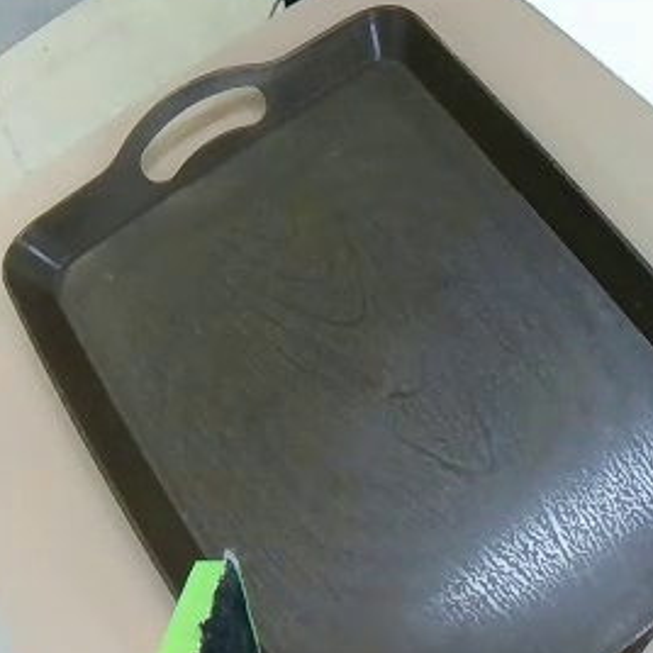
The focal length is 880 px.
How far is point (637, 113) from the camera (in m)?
0.51
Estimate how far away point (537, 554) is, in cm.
41.8
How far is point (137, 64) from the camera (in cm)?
166.7
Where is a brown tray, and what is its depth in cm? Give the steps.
Pixel: (356, 354)
Opposite edges: (173, 583), (629, 246)
Size in pixels = √((629 - 173)² + (583 - 246)²) = 567 px
Actual size ≈ 29.0 cm
Distance = focal length × actual size / size in pixels = 880 × 29.0 / 567 = 45.0 cm
